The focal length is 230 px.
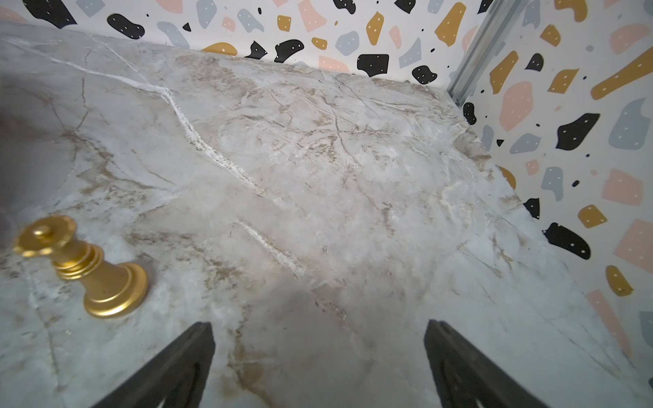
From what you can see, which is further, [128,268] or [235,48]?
[235,48]

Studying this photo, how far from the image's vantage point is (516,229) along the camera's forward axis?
0.233m

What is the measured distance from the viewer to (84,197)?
0.579 ft

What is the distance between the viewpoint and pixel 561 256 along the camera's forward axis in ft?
0.896

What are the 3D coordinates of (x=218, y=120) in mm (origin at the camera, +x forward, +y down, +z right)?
(258, -87, -116)

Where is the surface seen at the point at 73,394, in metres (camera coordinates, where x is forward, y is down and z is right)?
(0.114, 0.089, -0.124)

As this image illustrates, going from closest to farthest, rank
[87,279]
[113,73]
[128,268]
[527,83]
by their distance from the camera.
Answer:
[87,279], [128,268], [113,73], [527,83]

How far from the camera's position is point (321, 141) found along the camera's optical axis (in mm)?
267

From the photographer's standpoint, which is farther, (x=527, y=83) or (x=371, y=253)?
(x=527, y=83)

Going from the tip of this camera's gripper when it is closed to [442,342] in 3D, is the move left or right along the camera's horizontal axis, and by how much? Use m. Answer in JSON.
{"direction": "right", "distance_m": 0.046}

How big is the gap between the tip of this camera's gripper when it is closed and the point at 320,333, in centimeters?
6.1

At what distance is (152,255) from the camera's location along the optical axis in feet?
0.521

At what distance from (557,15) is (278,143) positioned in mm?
389

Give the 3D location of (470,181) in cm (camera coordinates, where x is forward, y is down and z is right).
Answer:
(26.7, -2.3, 17.4)

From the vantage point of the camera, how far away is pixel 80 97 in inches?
9.52

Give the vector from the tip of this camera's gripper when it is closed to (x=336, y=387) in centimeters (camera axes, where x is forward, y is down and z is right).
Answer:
(3.8, 5.0, 0.8)

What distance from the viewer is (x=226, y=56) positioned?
351 millimetres

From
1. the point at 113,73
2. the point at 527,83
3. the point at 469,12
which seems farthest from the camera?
the point at 469,12

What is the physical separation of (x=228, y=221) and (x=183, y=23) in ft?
1.184

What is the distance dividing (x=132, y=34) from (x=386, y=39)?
417 millimetres

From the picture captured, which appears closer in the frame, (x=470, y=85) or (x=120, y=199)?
(x=120, y=199)

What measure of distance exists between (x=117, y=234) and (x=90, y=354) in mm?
72

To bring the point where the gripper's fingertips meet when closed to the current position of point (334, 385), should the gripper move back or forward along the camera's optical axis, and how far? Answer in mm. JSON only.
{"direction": "forward", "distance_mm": 39}

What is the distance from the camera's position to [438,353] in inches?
3.57

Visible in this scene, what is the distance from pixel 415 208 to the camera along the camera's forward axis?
0.747 ft

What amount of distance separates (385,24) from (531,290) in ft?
1.298

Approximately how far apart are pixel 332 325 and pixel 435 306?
0.266ft
